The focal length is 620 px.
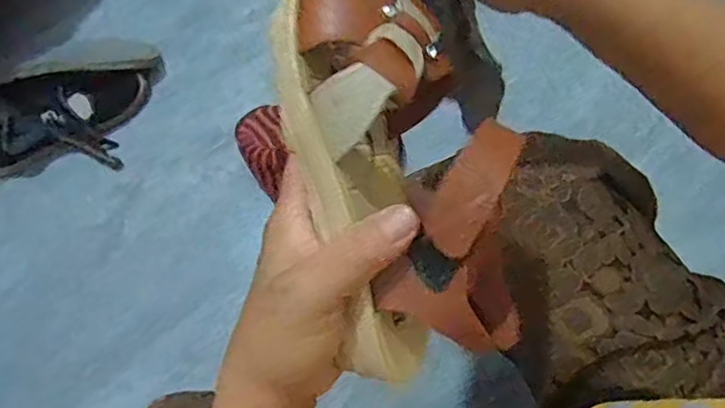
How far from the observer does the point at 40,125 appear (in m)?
0.875

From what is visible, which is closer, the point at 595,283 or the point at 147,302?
the point at 595,283

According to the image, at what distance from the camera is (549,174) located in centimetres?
37.3

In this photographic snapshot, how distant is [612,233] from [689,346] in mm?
86

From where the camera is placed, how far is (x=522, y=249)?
1.236ft

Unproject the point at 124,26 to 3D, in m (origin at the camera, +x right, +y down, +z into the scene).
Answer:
(-0.352, -0.264, 0.935)

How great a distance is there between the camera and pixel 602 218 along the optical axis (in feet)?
1.219

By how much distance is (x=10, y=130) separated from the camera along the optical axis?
2.845 feet

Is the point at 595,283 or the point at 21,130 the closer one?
the point at 595,283

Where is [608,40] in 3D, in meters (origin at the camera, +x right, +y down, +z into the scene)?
(0.124, -0.083, 0.304)

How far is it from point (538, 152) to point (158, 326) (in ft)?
1.926

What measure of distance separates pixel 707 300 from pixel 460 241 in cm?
22.9

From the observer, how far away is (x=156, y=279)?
823 millimetres

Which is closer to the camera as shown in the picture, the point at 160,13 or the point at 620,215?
the point at 620,215

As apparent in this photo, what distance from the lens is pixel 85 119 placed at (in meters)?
0.881

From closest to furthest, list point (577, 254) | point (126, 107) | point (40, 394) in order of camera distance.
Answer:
point (577, 254) → point (40, 394) → point (126, 107)

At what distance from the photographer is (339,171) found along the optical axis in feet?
0.919

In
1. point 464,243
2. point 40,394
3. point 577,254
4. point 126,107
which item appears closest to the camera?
point 464,243

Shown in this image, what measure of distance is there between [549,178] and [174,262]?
58.6 centimetres

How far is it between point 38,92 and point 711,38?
2.813 ft

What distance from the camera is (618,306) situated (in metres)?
0.371

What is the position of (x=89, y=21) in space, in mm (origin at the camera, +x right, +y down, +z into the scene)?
(-405, -273, 939)

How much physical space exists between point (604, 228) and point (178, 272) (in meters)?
0.598
